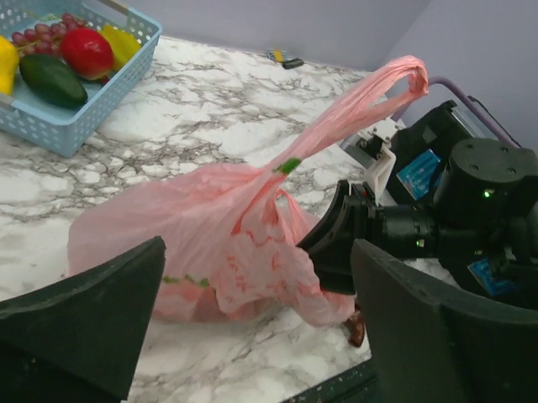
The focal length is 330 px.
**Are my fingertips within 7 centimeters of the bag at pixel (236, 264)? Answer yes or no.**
No

